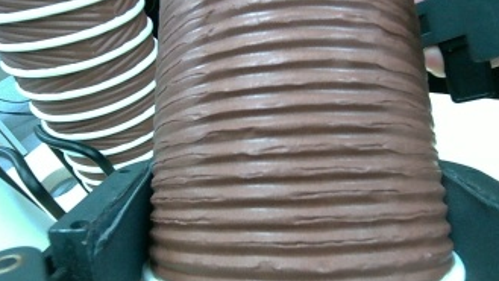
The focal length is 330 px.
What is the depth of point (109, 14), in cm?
17.0
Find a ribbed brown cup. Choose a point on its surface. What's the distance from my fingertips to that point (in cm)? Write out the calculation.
Where the fingertips would meet: pixel (293, 174), depth ≈ 11.4 cm
Ribbed brown cup: pixel (299, 213), depth ≈ 5.9 cm
Ahead = object depth - fingertip depth = 5.9 - 11.4 = -5.5 cm
Right of the fingertips ≈ -0.3 cm
Down from the fingertips ≈ 0.3 cm
Total distance = √(ahead² + right² + down²) = √((-5.5)² + (-0.3)² + 0.3²) = 5.5 cm
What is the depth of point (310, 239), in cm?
5.8
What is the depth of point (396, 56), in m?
0.071
